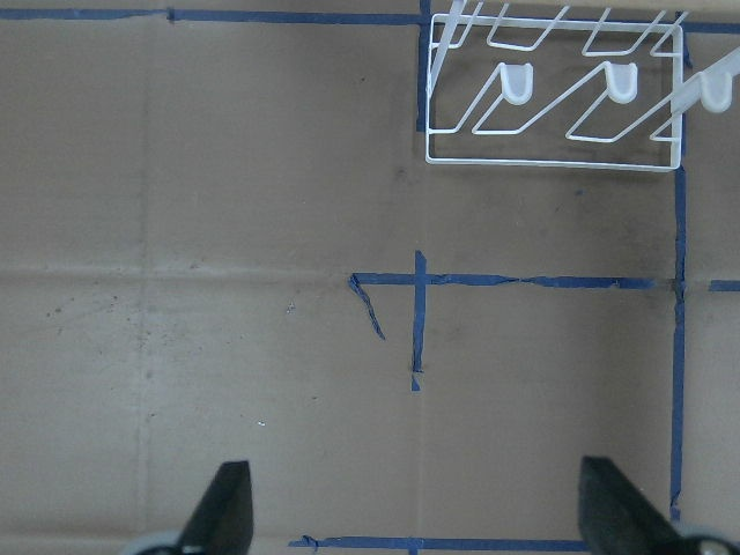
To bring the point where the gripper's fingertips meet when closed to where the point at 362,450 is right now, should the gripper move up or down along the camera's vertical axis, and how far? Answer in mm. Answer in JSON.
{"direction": "down", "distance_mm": 100}

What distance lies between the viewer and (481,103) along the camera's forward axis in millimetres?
493

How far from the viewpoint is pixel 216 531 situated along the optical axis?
4.48 inches

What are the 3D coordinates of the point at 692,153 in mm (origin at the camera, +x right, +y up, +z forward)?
(295, 115, 495)

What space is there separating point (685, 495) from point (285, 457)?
0.368 metres

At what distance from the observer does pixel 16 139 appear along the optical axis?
49.1 cm

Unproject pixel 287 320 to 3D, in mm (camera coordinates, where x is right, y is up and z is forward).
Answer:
(-78, -40, 491)

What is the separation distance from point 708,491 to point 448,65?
1.507 feet

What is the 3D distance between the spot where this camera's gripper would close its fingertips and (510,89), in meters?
0.257

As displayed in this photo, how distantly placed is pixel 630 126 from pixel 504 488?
33.8 cm

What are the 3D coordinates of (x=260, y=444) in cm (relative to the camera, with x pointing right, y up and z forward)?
(-10.2, -15.2, 48.9)

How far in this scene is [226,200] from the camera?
1.613 ft

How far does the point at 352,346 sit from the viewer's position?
0.491 m

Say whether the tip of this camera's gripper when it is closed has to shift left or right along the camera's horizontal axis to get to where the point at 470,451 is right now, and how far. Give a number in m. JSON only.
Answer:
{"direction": "right", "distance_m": 0.077}

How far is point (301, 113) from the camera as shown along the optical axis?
493 millimetres

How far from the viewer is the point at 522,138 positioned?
19.45 inches

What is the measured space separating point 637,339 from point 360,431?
10.54 inches

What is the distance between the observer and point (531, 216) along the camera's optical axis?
0.493 meters

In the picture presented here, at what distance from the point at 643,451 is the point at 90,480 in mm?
505

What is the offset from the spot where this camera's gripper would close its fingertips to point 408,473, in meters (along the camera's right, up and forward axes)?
(0.021, -0.121, 0.329)

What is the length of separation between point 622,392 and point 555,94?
281mm

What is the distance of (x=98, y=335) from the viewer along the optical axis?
0.489 meters
